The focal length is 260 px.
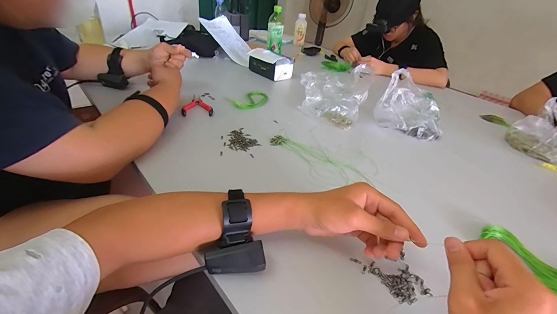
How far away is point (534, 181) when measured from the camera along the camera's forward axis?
1.904 ft

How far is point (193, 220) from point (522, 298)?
0.315 metres

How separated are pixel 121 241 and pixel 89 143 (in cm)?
19.9

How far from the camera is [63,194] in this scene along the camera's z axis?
0.458 metres

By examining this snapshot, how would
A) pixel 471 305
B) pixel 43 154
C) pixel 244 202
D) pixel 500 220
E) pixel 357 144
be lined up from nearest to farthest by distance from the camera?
1. pixel 471 305
2. pixel 244 202
3. pixel 43 154
4. pixel 500 220
5. pixel 357 144

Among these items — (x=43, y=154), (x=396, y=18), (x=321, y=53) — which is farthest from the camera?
(x=321, y=53)

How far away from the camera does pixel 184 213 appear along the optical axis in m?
0.315

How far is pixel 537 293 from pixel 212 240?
308 millimetres

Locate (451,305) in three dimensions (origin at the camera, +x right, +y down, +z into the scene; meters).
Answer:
(0.156, 0.133, 0.235)

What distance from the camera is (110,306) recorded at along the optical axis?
1.286ft

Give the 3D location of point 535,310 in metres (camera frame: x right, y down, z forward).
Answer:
(0.200, 0.119, 0.203)

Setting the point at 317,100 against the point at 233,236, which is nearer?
the point at 233,236

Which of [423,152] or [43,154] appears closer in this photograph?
[43,154]

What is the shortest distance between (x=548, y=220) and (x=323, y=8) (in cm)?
255.4

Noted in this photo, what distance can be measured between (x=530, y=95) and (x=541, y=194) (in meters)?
0.610

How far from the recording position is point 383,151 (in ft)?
1.994

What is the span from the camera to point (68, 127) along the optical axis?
0.405 meters

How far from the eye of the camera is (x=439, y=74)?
106.5 cm

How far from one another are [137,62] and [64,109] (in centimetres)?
43.2

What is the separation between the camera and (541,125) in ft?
2.193

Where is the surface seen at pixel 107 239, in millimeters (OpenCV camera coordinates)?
(-195, 94, 298)

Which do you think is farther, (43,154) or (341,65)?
(341,65)

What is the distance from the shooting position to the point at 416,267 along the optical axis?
1.183ft
